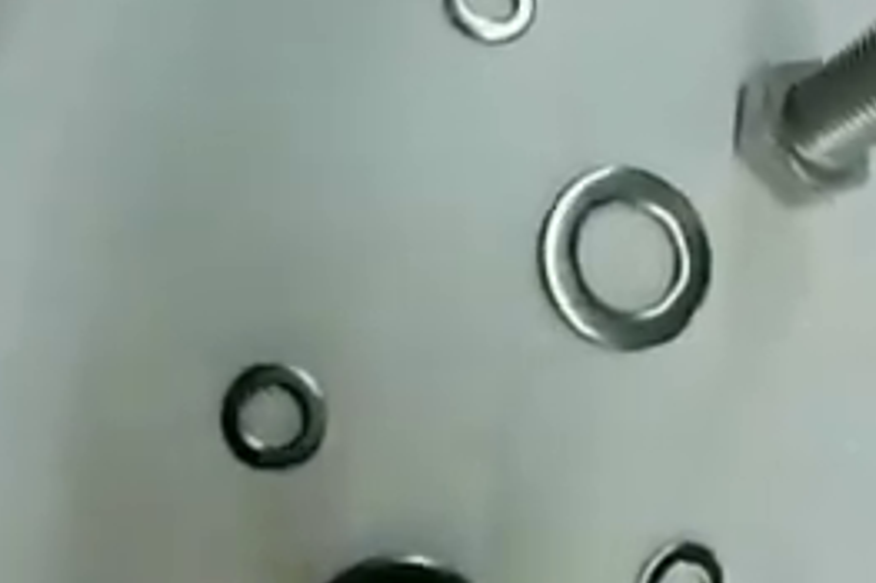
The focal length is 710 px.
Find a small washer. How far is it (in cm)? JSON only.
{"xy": [264, 381], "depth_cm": 12.8}
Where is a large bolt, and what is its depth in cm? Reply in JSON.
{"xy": [814, 118], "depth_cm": 11.1}
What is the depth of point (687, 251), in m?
0.13
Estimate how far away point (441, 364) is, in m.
0.13
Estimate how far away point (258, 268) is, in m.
0.13
